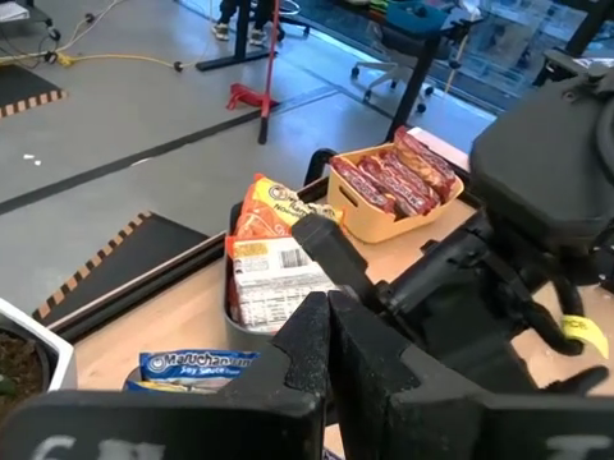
point (x=401, y=47) distance from viewpoint - 2.774 meters
more distant of point (x=342, y=400) / point (x=328, y=113) - Point (x=328, y=113)
point (x=302, y=208) distance from viewpoint - 0.509 meters
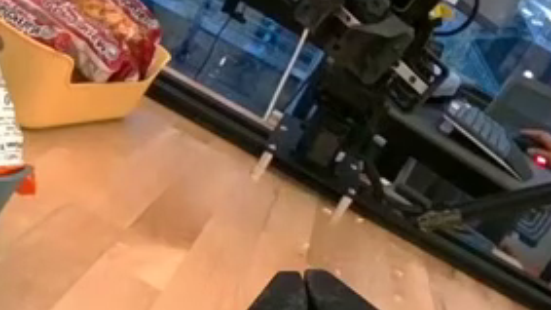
point (x=392, y=254) distance from viewpoint - 0.708 meters
more distant of point (x=18, y=205) / point (x=36, y=283) - Point (x=18, y=205)
point (x=386, y=139) distance from viewpoint - 1.243 meters
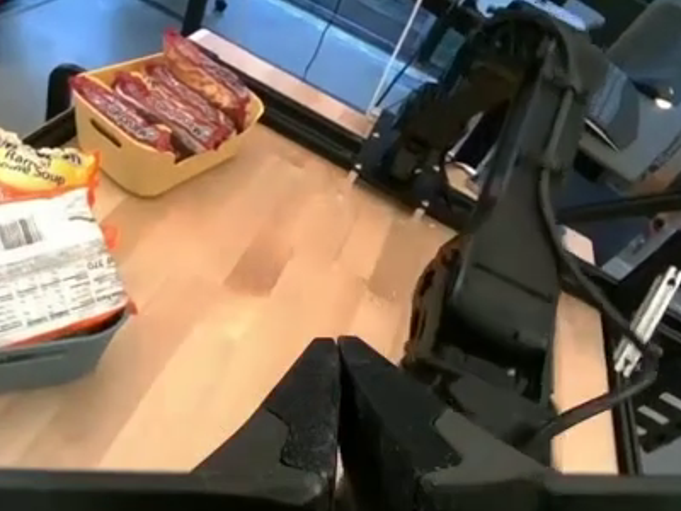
point (x=463, y=333) distance from viewpoint - 0.313 meters
more distant of point (x=569, y=137) / point (x=610, y=106) - Point (x=610, y=106)
point (x=431, y=152) distance from viewpoint - 0.774 meters
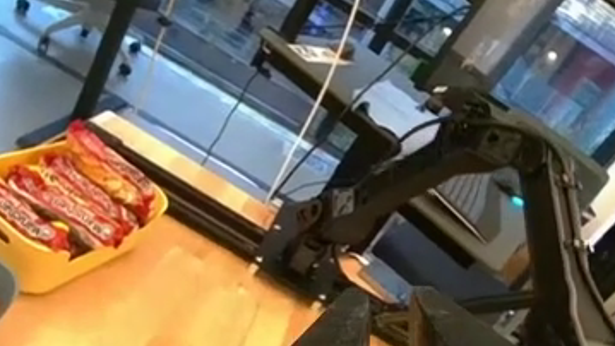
point (x=499, y=211) distance from viewpoint - 1.430 meters
more distant of point (x=519, y=300) / point (x=16, y=199) - Point (x=519, y=300)
point (x=441, y=223) distance from viewpoint - 1.201 meters
